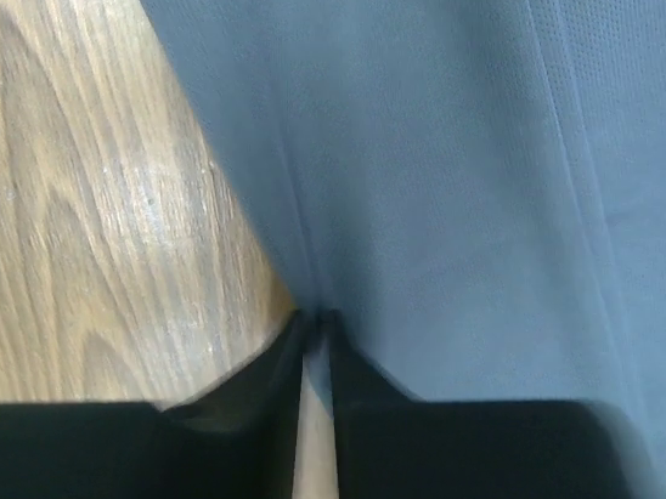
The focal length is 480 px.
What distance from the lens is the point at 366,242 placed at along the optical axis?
0.470 ft

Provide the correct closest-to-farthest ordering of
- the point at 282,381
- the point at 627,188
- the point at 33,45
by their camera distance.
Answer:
the point at 282,381, the point at 33,45, the point at 627,188

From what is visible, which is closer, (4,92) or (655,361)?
(4,92)

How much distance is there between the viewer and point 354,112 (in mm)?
129

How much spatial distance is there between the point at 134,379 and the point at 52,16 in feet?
0.351

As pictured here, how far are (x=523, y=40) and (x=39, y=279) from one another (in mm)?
153

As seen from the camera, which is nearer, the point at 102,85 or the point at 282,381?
the point at 282,381

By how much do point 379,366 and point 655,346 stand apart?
9.2cm

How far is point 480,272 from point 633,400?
0.243 feet

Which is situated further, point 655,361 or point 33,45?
point 655,361

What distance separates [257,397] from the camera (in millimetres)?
81

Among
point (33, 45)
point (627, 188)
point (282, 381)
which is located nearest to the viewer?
point (282, 381)

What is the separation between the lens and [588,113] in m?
0.134

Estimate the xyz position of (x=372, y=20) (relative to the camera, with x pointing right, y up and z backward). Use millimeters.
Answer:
(10, 59, -122)

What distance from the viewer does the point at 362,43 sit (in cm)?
12.3

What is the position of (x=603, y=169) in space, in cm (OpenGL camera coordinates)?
(8.0, 2.4, -14.0)

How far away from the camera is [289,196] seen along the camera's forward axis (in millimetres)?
137

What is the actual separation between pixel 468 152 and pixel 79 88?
107mm

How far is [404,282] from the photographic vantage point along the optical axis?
5.88 inches

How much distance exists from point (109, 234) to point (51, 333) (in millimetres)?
39

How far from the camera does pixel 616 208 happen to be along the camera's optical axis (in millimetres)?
144

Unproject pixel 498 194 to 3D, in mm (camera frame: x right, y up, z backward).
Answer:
(49, 16, -142)

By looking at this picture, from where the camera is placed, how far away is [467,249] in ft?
0.484
